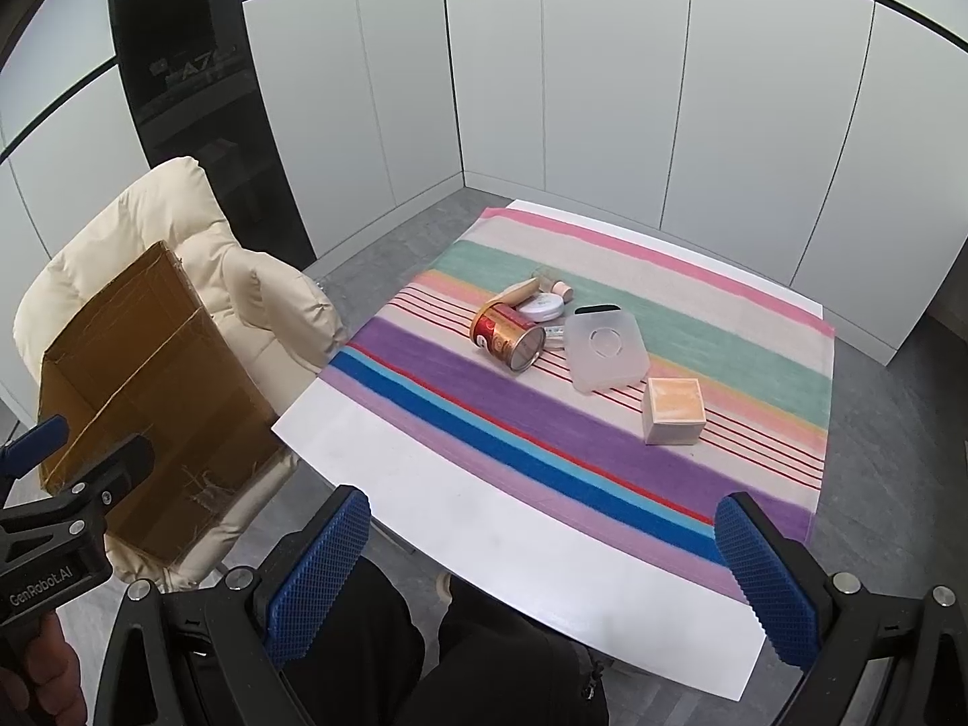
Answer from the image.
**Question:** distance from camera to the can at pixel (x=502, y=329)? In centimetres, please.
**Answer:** 41.6 centimetres

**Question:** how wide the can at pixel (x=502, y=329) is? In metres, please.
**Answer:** 0.051 metres

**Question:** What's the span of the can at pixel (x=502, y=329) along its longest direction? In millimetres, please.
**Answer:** 78 millimetres

